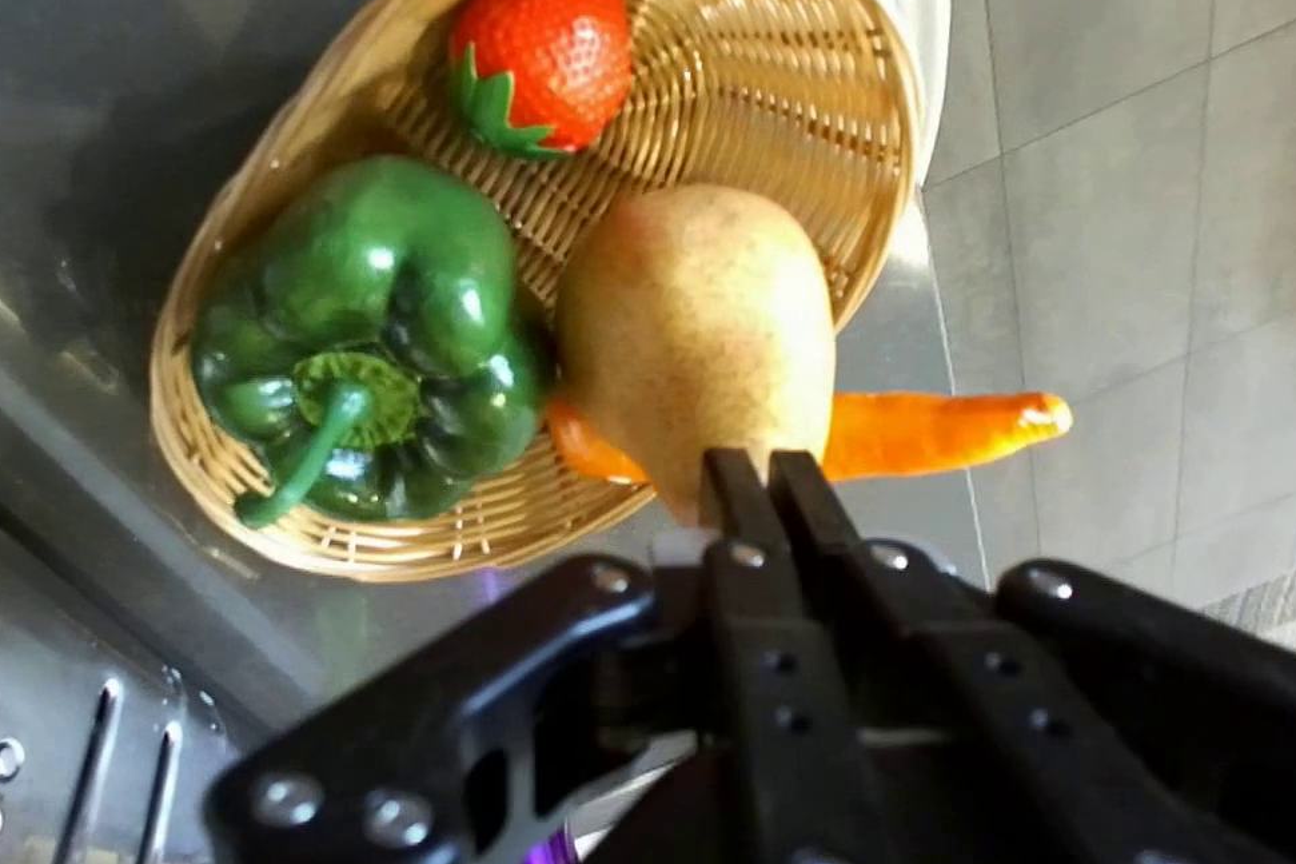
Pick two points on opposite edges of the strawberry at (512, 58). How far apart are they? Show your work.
True size ≈ 4.4 cm
Edge pixels: (447, 58), (631, 58)
Apparent size = 631 − 447 = 184 px
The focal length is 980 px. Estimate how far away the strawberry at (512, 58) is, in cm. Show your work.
Distance = focal length × true size / apparent size = 980 × 4.4 / 184 = 23.4 cm
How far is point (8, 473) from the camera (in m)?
0.330
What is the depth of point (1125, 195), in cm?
152.0
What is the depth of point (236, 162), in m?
0.273
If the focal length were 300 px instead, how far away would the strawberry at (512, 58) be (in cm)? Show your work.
Distance = focal length × true size / apparent size = 300 × 4.4 / 184 = 7.2 cm
